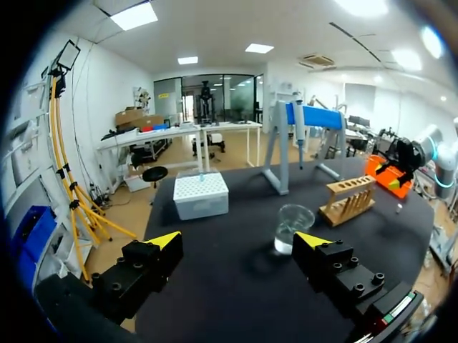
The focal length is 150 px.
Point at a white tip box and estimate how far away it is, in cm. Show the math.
Position in the image: (201, 194)
Edges: (174, 200), (228, 191)
Size in pixels = sqrt((228 - 174)^2 + (200 - 191)^2) = 55 px
Real size: about 12.5 cm
Distance = focal length * real size / size in pixels = 150 * 12.5 / 55 = 34.1 cm
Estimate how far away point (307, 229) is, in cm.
23.3
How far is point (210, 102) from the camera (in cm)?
292.1
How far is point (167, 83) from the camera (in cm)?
449.0
